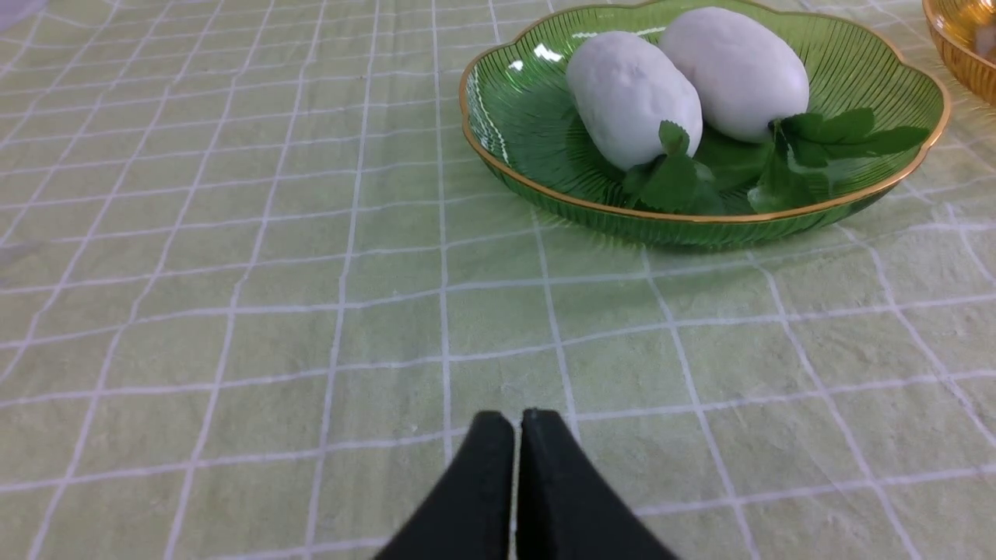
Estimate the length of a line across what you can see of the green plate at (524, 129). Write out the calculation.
Actual size ≈ 23.1 cm
Opposite edges: (463, 123), (946, 123)
Size in the image = 946 - 463 = 483 px
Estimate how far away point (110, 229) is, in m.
0.387
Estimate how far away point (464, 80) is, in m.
0.388
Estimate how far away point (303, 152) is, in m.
0.436
